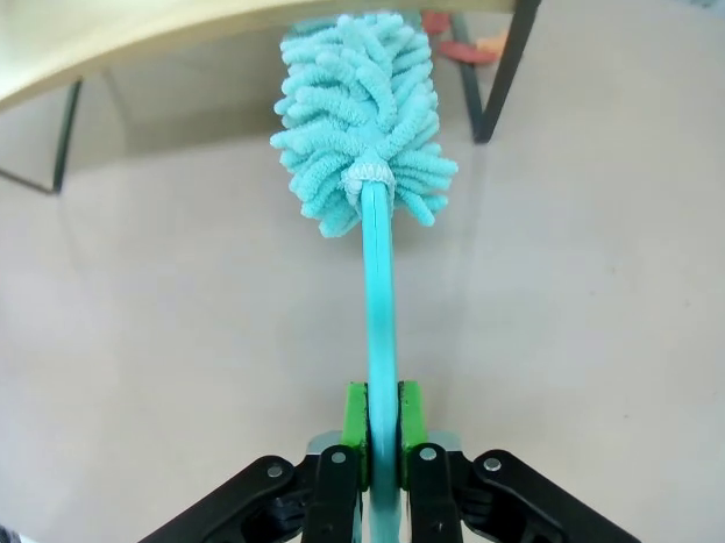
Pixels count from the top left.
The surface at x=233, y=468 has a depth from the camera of 29.6 centimeters.
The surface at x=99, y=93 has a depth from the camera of 34.8 centimeters.
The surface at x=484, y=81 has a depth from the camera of 31.0 centimeters.
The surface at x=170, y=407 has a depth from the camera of 30.5 centimeters.
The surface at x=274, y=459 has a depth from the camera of 10.2 centimeters.
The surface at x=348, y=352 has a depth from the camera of 29.7 centimeters.
